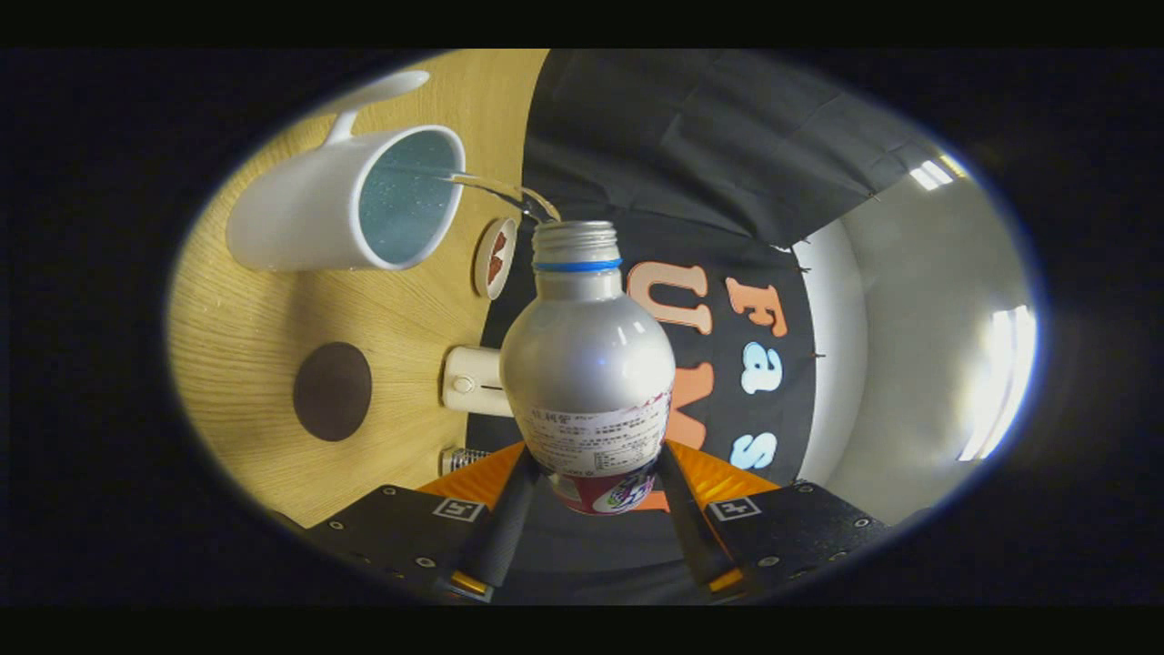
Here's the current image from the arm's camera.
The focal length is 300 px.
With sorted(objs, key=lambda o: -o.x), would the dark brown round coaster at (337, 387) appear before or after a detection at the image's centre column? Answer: After
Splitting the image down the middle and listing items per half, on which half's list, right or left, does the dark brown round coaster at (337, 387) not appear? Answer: Right
